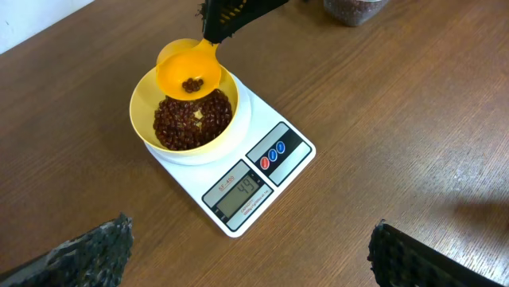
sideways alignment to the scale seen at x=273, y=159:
2.3 cm right
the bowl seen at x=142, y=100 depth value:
29.8 cm
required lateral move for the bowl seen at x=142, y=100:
left
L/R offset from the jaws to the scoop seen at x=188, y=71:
6.6 cm left
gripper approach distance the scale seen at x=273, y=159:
21.0 cm
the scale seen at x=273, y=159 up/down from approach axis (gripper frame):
8.7 cm down
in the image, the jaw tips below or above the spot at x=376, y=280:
above
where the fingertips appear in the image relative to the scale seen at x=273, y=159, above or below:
below
